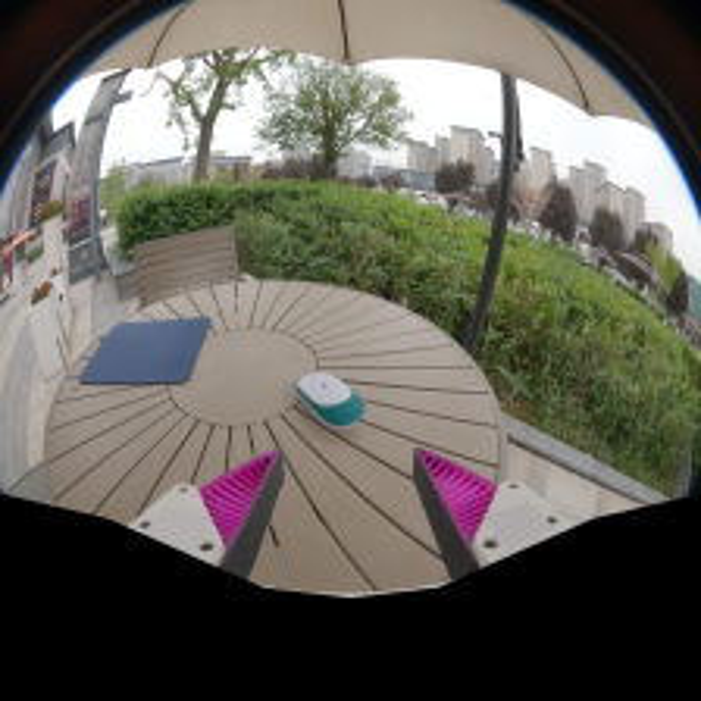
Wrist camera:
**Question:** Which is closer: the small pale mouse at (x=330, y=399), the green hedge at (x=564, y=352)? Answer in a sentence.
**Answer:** Looking at the small pale mouse at (x=330, y=399) and the green hedge at (x=564, y=352), the camera sits closer to the small pale mouse.

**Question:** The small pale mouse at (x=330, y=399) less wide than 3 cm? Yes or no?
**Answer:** no

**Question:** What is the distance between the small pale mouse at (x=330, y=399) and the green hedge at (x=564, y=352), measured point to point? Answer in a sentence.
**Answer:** The small pale mouse at (x=330, y=399) and the green hedge at (x=564, y=352) are 162.4 cm apart.

